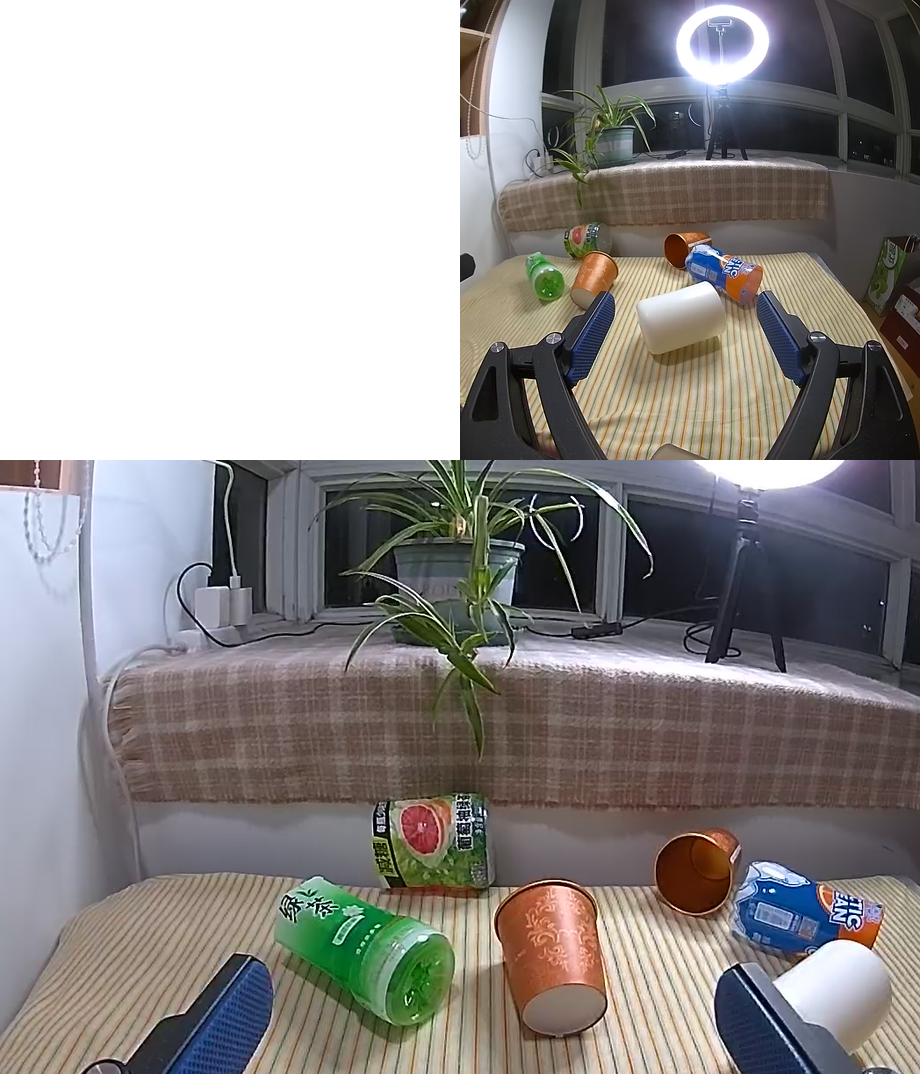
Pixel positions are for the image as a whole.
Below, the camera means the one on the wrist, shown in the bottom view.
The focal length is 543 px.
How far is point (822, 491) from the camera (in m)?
1.006
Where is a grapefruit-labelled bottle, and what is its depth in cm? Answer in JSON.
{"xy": [432, 843], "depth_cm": 43.0}
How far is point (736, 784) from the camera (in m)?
0.490
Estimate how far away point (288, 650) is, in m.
0.504
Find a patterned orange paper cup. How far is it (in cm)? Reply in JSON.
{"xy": [555, 967], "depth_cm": 29.6}
